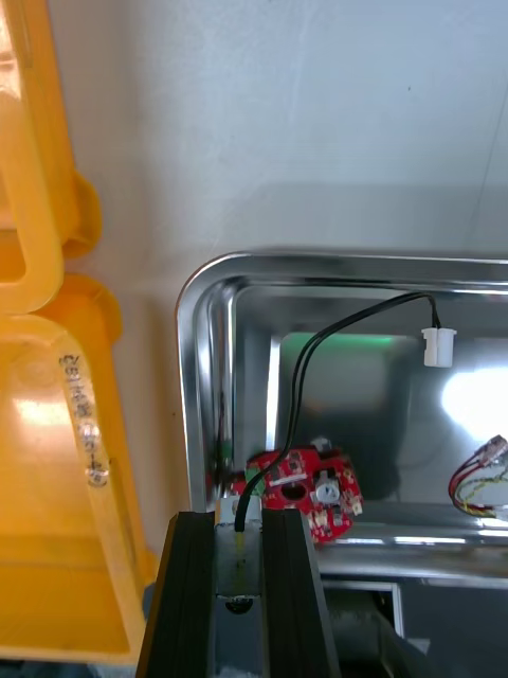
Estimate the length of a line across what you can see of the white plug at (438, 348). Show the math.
Physical size ≈ 2.4 cm
Endpoints: (438, 328), (438, 367)
Size in pixels = 367 − 328 = 39 px
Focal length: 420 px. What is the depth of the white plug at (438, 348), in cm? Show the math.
Distance from the camera = focal length × physical size ÷ size in pixels = 420 × 2.4 ÷ 39 = 25.8 cm
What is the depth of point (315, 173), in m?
0.211
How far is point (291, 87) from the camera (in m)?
0.194
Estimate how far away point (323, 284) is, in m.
0.235
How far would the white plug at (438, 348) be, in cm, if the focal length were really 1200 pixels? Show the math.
Distance from the camera = focal length × physical size ÷ size in pixels = 1200 × 2.4 ÷ 39 = 73.8 cm
